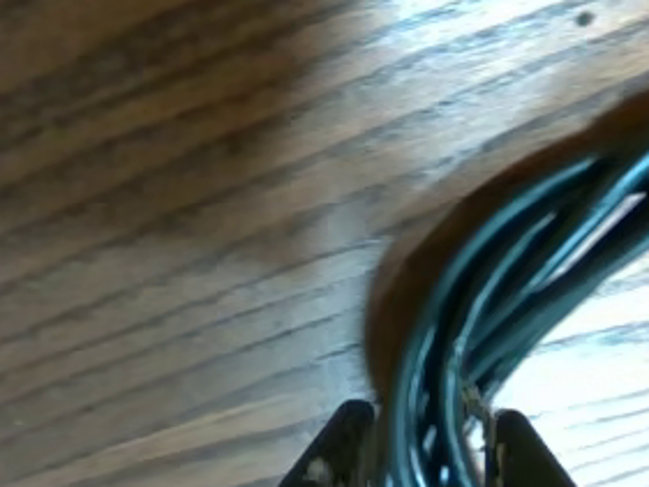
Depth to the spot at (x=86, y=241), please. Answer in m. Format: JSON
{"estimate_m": 0.109}
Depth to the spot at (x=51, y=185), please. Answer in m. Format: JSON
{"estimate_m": 0.105}
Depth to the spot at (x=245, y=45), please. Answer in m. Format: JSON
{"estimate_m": 0.097}
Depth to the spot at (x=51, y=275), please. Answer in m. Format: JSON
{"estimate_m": 0.111}
